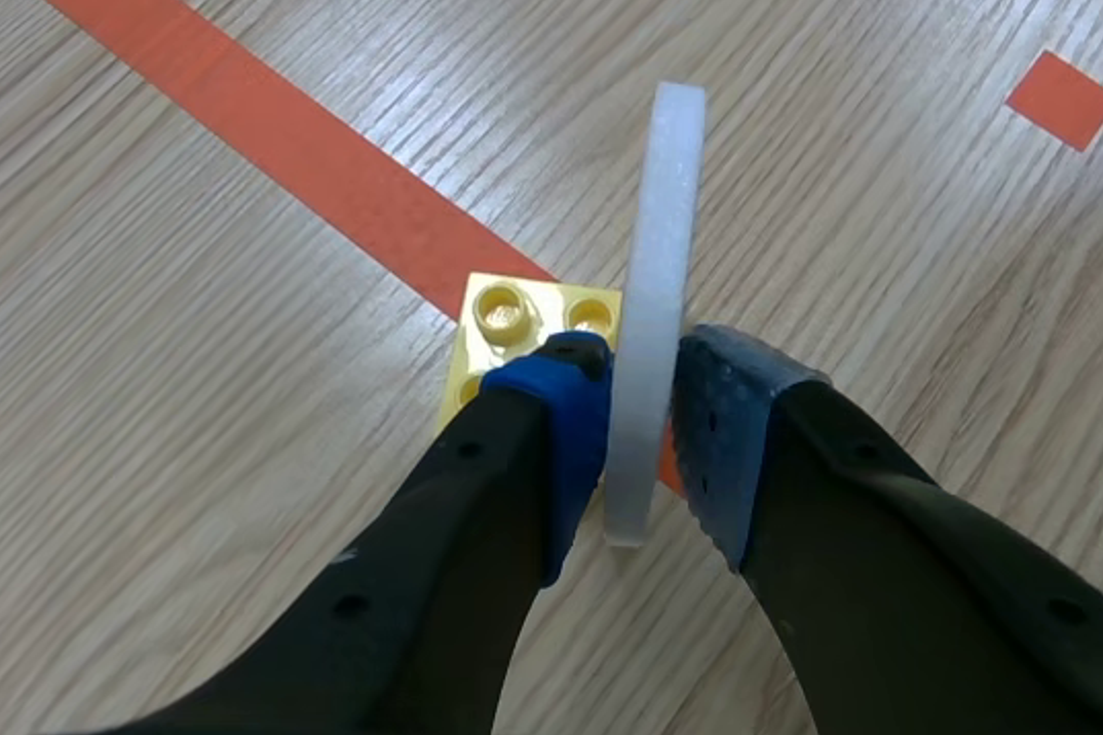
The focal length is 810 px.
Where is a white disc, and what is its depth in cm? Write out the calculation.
Location: (670, 173)
Opposite edges: (621, 545), (682, 85)
Size in pixels = √((682 − 621)² + (545 − 85)²) = 464 px
True size ≈ 7.4 cm
Depth = focal length × true size ÷ size in pixels = 810 × 7.4 ÷ 464 = 12.9 cm
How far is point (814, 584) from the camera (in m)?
0.110
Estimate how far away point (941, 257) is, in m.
0.172
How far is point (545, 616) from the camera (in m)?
0.150
